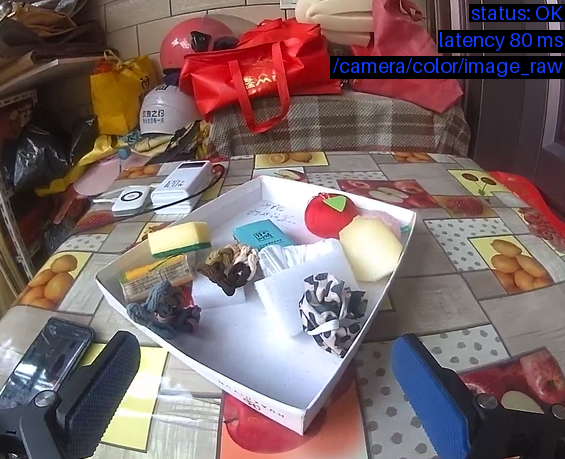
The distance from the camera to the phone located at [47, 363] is 204 mm.
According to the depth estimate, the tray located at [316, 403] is 166 mm from the camera.
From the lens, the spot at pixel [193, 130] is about 850 mm away.
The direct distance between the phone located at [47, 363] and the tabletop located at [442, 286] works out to 421 mm.
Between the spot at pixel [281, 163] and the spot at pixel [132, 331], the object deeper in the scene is the spot at pixel [281, 163].
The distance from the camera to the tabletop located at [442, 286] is 305 mm.
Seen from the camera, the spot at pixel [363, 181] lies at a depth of 554 mm.
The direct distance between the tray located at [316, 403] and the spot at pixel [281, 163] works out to 541 mm.
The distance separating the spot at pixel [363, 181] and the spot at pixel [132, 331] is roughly 460 mm.
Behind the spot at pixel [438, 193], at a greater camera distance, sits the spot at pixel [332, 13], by 181 mm.
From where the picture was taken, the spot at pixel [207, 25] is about 746 mm away.
